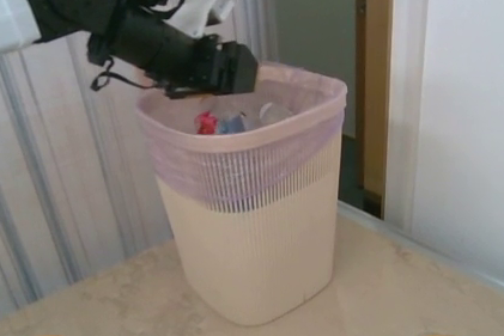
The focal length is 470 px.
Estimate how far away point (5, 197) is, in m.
0.76
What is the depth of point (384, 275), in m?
0.73
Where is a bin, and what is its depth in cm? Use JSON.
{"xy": [250, 196], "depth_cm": 55.1}
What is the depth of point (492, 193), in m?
0.74
